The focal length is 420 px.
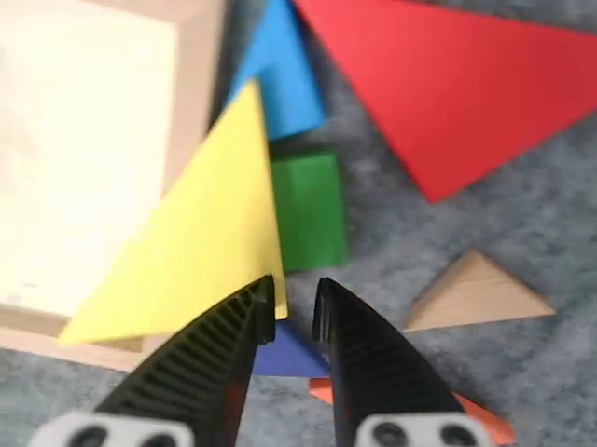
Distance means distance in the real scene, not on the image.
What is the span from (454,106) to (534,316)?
7.6 cm

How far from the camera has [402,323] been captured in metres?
0.143

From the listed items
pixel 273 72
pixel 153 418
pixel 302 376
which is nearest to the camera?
pixel 153 418

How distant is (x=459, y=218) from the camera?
0.408ft

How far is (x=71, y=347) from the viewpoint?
14.1 cm

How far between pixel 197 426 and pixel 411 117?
85 mm

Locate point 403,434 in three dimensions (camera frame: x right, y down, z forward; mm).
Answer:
(18, 35, 70)

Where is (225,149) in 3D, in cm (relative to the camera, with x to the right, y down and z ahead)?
(-1.8, -1.8, 11.2)

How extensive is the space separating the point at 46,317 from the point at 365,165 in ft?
0.379

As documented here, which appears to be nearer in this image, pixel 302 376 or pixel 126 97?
pixel 126 97

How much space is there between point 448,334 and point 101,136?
4.92 inches

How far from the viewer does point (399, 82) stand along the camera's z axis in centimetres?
10.5

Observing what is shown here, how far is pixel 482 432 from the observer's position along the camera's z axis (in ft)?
0.227

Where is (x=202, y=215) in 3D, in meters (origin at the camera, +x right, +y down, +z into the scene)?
(-0.026, -0.001, 0.122)

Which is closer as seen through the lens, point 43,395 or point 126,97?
point 126,97

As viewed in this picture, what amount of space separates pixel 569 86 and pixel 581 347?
88 millimetres

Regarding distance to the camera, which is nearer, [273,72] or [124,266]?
[273,72]

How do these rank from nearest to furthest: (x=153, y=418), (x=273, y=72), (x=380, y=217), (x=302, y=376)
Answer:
(x=153, y=418), (x=273, y=72), (x=380, y=217), (x=302, y=376)

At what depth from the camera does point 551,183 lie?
118 mm

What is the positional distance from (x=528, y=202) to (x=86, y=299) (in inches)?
5.43

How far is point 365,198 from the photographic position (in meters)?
0.124

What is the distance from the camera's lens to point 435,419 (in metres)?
0.071

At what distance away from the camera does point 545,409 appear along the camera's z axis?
15.2 cm
